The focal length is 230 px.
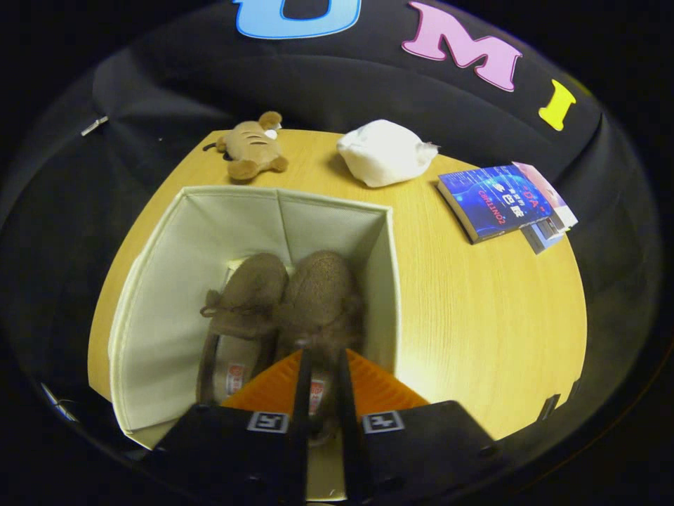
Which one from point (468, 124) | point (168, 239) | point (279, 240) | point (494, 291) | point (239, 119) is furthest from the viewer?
point (239, 119)

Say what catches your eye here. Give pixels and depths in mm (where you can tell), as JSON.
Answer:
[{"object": "small brown plush animal", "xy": [253, 149], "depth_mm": 390}, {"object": "cream fabric storage box", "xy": [168, 295]}, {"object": "blue book", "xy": [495, 200], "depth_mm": 385}, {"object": "wooden table", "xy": [477, 317], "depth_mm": 314}]

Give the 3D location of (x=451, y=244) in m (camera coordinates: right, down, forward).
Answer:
(0.210, -0.020, 0.385)

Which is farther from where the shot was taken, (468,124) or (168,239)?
(468,124)

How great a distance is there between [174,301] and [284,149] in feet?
1.518

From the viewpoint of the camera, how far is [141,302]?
0.134 meters

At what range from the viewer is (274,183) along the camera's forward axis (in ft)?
1.384

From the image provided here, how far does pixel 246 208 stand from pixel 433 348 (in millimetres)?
320

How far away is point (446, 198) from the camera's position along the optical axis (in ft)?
1.426

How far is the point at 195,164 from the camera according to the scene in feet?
1.483

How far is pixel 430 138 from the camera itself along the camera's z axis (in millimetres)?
574

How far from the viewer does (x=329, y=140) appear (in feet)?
1.729

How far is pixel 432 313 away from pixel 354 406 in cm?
27.7

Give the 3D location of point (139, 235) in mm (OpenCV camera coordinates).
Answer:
(-386, -45, 328)

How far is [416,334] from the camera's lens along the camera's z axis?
300 millimetres

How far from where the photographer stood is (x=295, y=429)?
0.057 m

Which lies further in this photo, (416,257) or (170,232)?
(416,257)

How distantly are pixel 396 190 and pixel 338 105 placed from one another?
344 millimetres
